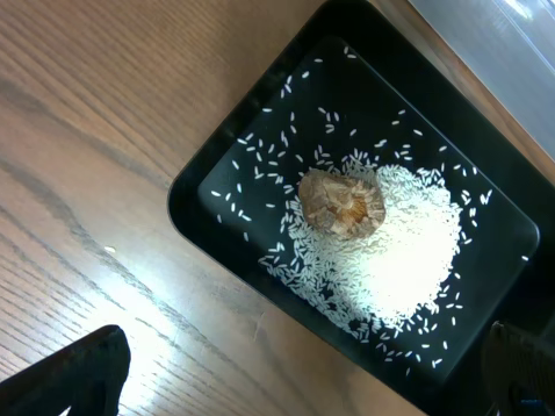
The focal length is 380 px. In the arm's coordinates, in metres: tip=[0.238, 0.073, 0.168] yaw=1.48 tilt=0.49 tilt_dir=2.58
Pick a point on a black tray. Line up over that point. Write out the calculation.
Black tray: pixel (365, 86)
Spot straight below the gripper: (245, 251)
Error right in the image ≈ 0.087 m
Error up in the image ≈ 0.122 m
Image right, in the arm's axes = (cos(yaw), sin(yaw)) = (cos(1.48), sin(1.48)) = (0.091, 0.996)
Image up, in the arm's axes = (-sin(yaw), cos(yaw)) = (-0.996, 0.091)
Move = error right × image right + error up × image up = 0.087 × (0.091, 0.996) + 0.122 × (-0.996, 0.091) = (-0.114, 0.098) m
Goal = tip + move = (0.238, 0.073) + (-0.114, 0.098) = (0.124, 0.171) m
Distance to move = √((-0.114)² + 0.098²) = 0.150 m
Lined up already (within 0.02 m)? 0.150 ≥ 0.02, so no
